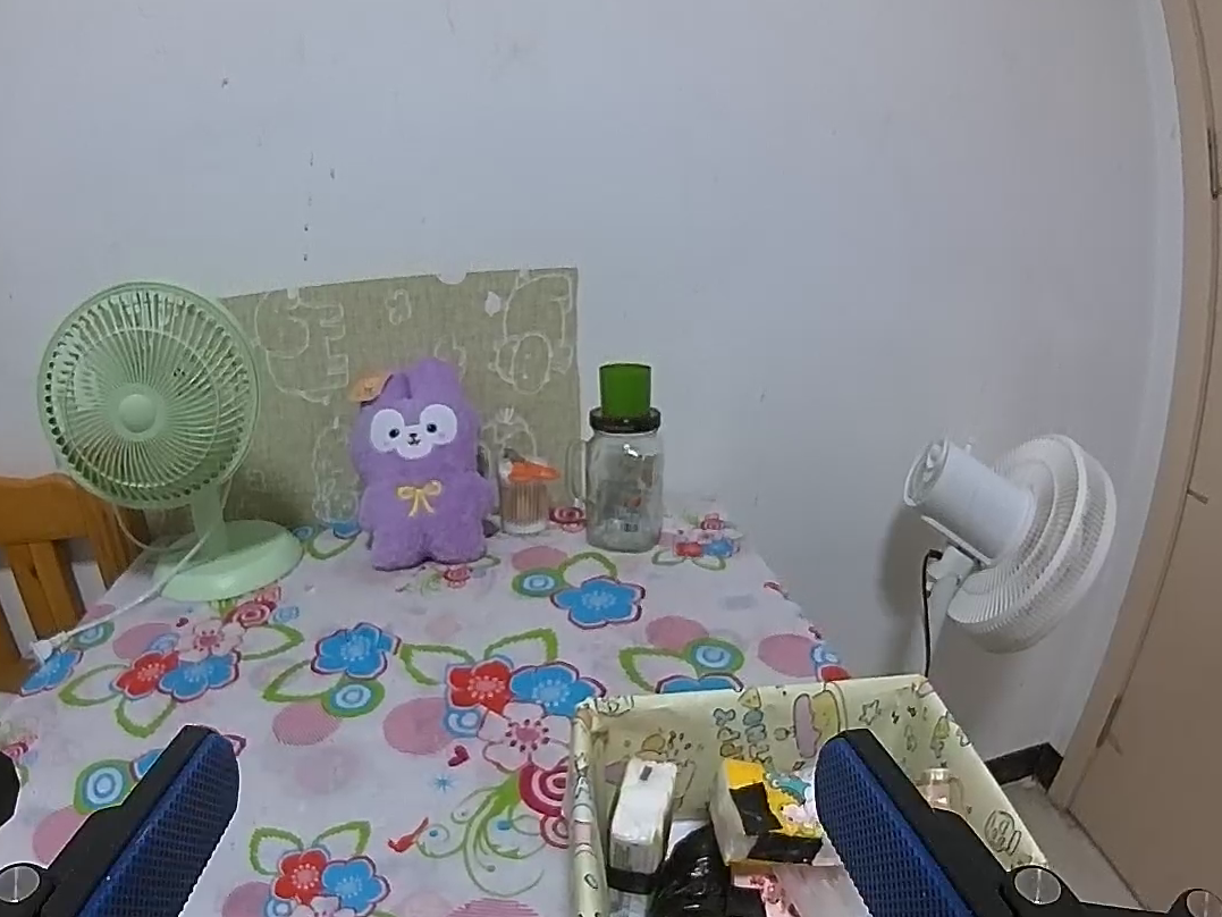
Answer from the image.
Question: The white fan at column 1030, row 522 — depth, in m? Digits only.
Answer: 0.679

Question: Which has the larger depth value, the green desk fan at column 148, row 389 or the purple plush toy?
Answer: purple plush toy

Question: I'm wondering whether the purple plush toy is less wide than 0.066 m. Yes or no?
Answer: No

